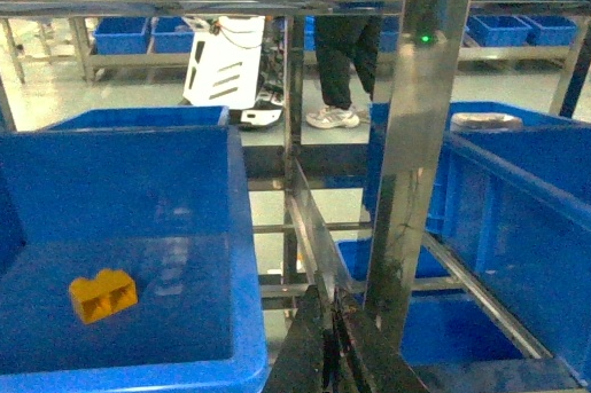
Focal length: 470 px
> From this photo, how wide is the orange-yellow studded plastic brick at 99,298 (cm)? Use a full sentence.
The real-world width of the orange-yellow studded plastic brick at 99,298 is close to 4.8 centimetres.
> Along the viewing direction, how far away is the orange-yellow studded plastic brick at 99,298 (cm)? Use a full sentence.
From where the picture was taken, the orange-yellow studded plastic brick at 99,298 is about 52.4 centimetres away.
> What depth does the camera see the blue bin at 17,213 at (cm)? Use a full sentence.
The blue bin at 17,213 appears at a camera distance of 66.8 centimetres.
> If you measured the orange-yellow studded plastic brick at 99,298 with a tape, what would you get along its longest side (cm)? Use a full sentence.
Judging from the image, the orange-yellow studded plastic brick at 99,298 is about 7.1 centimetres long.
